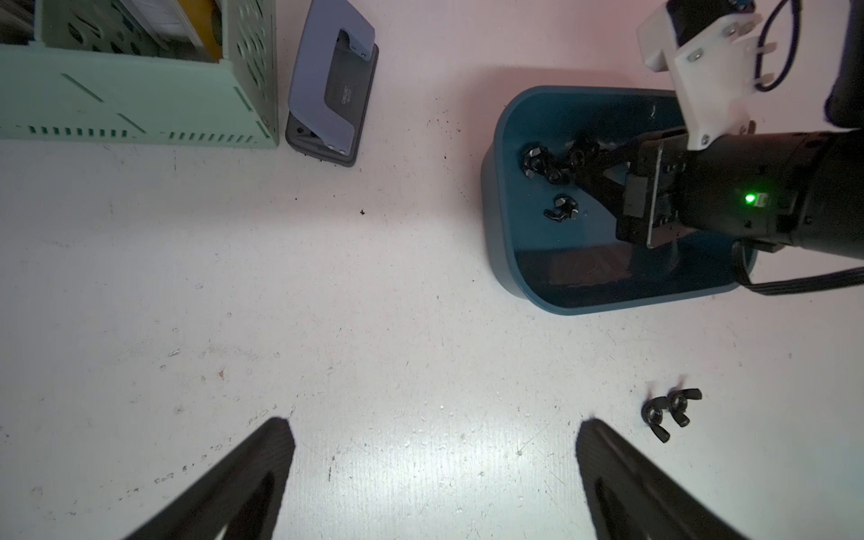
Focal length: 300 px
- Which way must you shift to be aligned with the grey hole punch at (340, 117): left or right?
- Left.
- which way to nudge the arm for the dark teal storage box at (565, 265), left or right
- right
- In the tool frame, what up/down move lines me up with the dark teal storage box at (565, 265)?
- Shift 45 millimetres down.
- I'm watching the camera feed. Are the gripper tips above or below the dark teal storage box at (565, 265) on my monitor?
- In the picture, the gripper tips are below the dark teal storage box at (565, 265).
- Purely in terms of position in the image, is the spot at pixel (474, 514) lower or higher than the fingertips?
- The spot at pixel (474, 514) is lower in the image.
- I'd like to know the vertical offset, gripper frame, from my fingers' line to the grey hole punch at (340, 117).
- Move 79 millimetres up.
